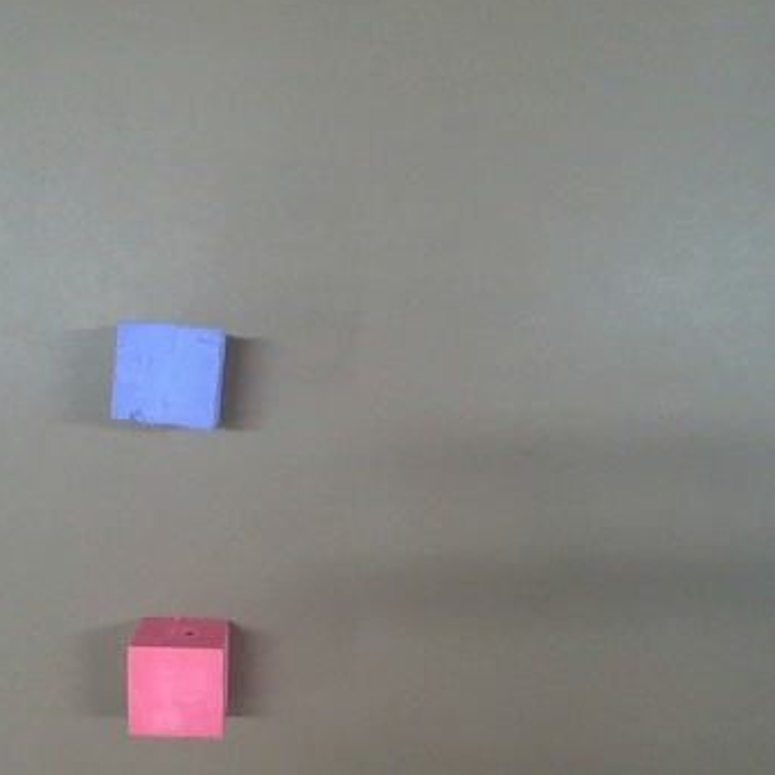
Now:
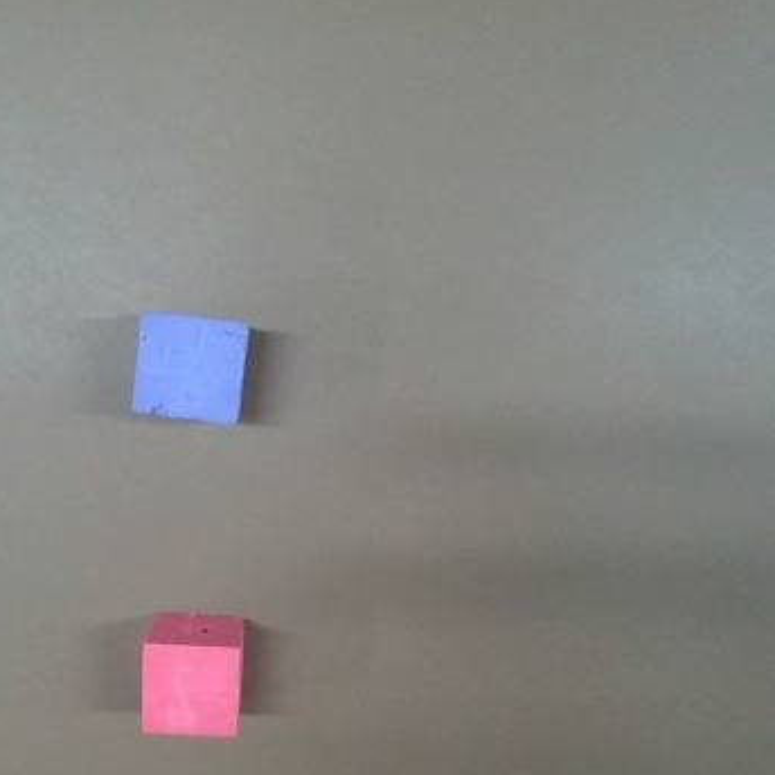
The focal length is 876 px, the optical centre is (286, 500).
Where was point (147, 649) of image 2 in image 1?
[131, 652]
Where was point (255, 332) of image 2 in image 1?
[232, 339]
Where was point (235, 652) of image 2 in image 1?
[219, 653]
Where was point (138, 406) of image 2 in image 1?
[117, 413]
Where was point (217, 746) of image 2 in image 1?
[203, 747]
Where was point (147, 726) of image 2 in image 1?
[133, 728]
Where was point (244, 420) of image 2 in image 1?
[222, 425]
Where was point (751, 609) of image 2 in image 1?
[729, 601]
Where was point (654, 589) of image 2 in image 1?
[632, 583]
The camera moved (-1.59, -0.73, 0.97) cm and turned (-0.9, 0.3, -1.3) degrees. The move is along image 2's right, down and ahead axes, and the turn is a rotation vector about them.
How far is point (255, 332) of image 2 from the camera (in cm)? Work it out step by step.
In image 1: (232, 339)
Lens distortion: small
Without the rotation = (232, 339) rotated by (0.9, -0.3, 1.3) degrees = (231, 323)
Disparity in x = 231 - 255 = -24 px
Pixels from centre = 231 - 286 = -55 px
Depth = (focal length × move right - pixels from centre × move ahead) / disparity = (876 × (-1.59) - (-55) × 0.97) / (-24) = (-1392.84 - (-53.35)) / (-24) = -1339.49 / (-24) = 55.8 cm
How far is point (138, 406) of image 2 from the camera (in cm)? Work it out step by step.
In image 1: (117, 413)
Lens distortion: small
Without the rotation = (117, 413) rotated by (0.9, -0.3, 1.3) degrees = (114, 395)
Disparity in x = 114 - 138 = -24 px
Pixels from centre = 114 - 286 = -172 px
Depth = (focal length × move right - pixels from centre × move ahead) / disparity = (876 × (-1.59) - (-172) × 0.97) / (-24) = (-1392.84 - (-166.84)) / (-24) = -1226 / (-24) = 51.1 cm
